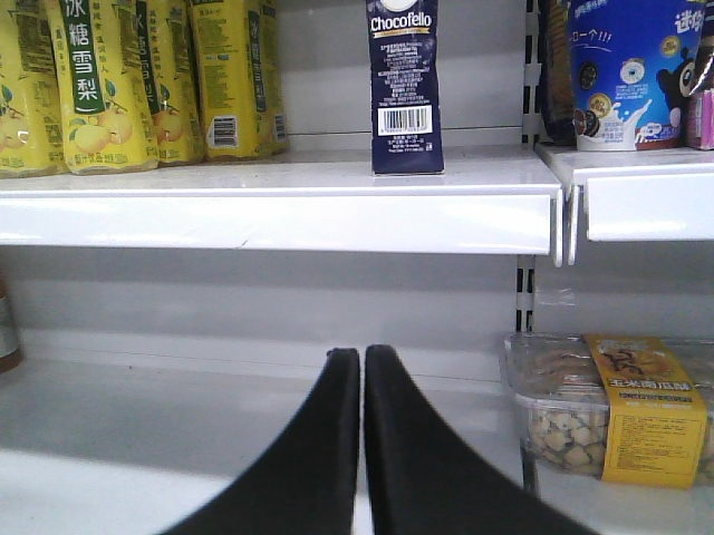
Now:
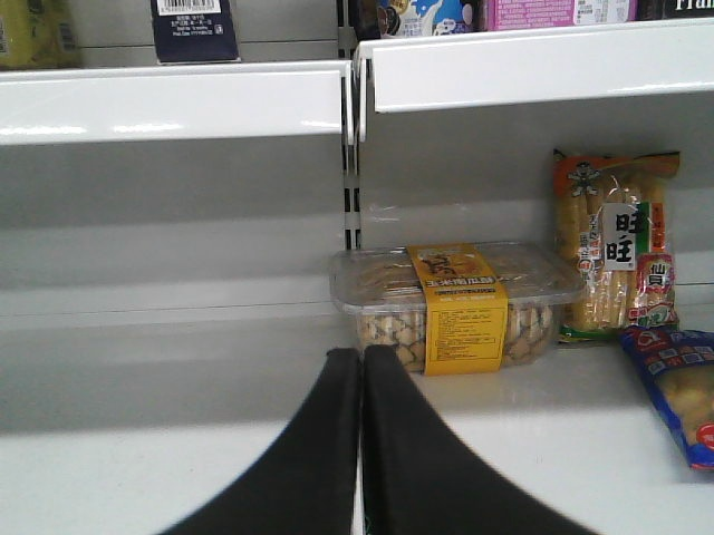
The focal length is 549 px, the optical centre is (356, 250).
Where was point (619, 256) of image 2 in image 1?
out of view
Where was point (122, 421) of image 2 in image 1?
hidden
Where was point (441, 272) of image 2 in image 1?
[625, 370]
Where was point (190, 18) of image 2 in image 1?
[405, 137]
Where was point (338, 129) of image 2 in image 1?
[545, 252]
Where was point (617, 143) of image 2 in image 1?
out of view
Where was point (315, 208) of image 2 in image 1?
[486, 287]
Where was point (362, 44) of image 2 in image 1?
[574, 170]
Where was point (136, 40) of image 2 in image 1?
[337, 129]
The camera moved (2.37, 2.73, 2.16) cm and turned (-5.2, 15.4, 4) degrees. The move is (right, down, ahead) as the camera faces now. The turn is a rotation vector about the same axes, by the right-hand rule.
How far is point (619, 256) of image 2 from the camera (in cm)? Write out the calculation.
Same point in image 1: out of view, so can't triangulate
Depth ~ 57.0 cm
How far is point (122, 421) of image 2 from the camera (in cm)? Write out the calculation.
Same point in image 1: hidden, so can't triangulate
Depth ~ 49.5 cm
